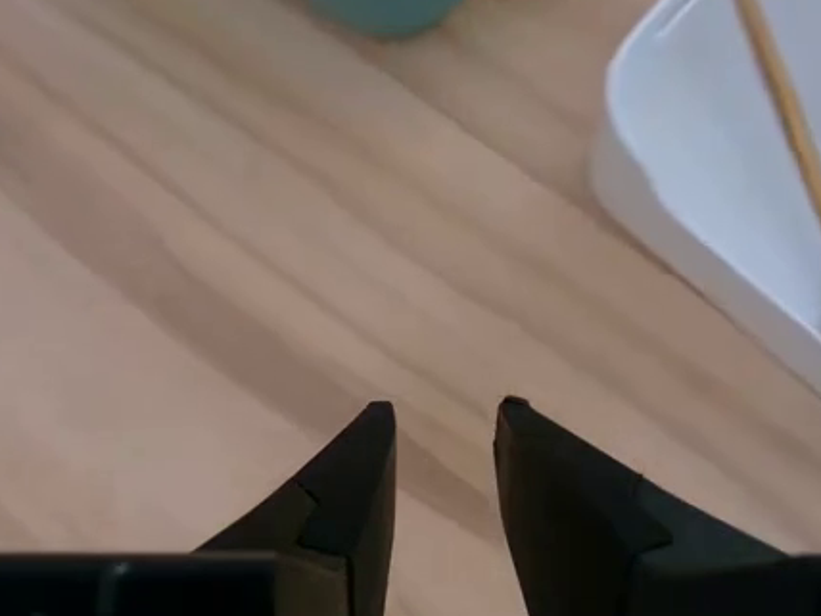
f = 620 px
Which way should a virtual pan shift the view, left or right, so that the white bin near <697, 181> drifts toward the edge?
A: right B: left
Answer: B
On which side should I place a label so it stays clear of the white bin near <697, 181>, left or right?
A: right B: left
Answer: B
